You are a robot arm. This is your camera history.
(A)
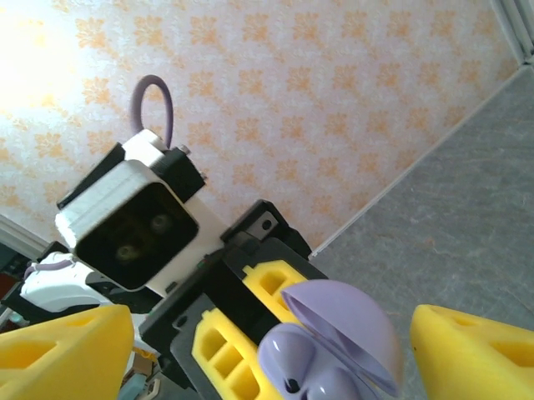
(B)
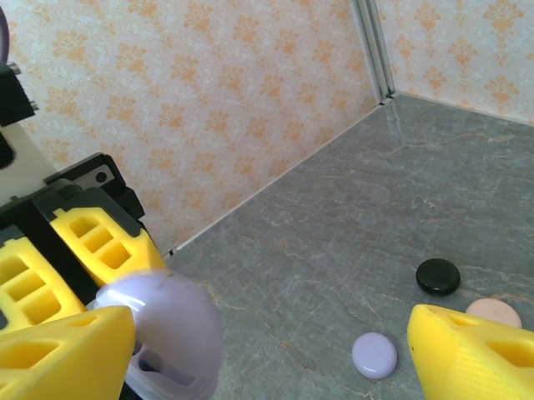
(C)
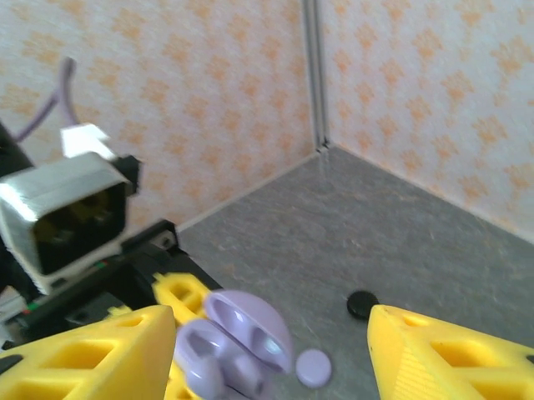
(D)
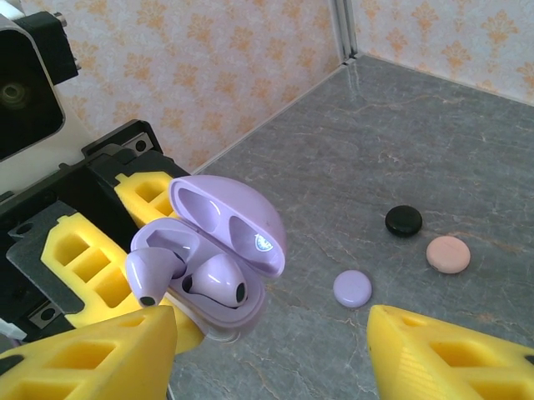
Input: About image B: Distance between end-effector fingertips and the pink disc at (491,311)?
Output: 34.9 cm
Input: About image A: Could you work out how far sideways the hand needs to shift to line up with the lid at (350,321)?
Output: 2.3 cm right
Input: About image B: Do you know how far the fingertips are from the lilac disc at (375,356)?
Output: 32.4 cm
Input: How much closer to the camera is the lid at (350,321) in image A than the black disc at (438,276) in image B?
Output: 30.0 cm
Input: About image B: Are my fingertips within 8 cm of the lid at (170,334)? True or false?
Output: true
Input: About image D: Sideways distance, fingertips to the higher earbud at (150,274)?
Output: 3.4 cm left
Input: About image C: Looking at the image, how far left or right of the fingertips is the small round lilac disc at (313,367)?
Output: 5.8 cm right
